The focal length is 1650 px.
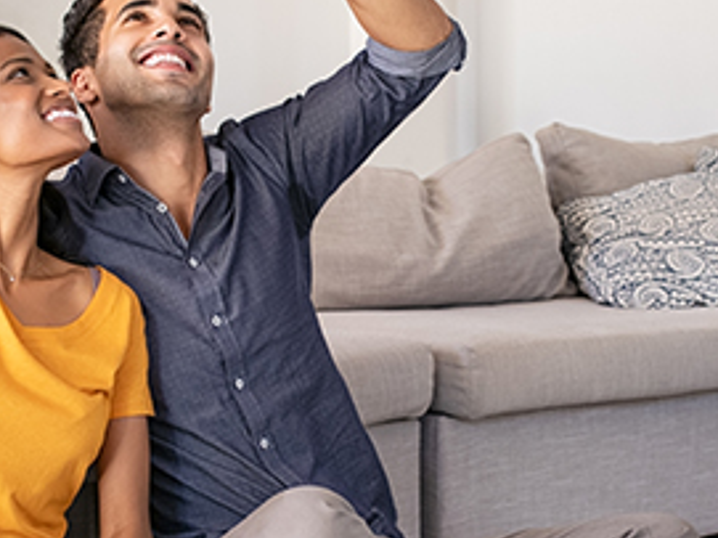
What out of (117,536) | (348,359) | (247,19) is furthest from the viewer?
(247,19)

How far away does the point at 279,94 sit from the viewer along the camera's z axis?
513 centimetres

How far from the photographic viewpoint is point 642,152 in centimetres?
436

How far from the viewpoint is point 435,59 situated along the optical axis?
2137 mm

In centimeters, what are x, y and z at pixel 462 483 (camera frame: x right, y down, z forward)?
(19, 39, 297)

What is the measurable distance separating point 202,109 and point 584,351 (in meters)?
1.31

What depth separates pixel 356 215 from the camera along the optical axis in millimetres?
3642

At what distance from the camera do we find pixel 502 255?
3.85m

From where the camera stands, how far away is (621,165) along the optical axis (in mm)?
4284

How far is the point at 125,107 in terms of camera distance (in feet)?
6.71

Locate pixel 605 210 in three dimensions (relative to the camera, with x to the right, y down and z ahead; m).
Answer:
(0.61, -0.14, 4.08)

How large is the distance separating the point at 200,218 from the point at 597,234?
82.8 inches

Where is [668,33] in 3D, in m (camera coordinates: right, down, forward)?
(0.98, -0.74, 5.22)

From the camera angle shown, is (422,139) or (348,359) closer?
(348,359)

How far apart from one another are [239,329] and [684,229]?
213cm

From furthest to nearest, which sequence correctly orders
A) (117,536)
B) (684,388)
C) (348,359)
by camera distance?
1. (684,388)
2. (348,359)
3. (117,536)

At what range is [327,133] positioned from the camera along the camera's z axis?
85.5 inches

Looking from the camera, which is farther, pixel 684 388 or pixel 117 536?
pixel 684 388

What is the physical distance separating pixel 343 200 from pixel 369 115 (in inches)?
57.1

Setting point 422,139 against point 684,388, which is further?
point 422,139

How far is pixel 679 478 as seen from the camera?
336 centimetres

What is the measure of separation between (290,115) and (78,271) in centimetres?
37

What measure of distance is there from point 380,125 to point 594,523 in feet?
1.96
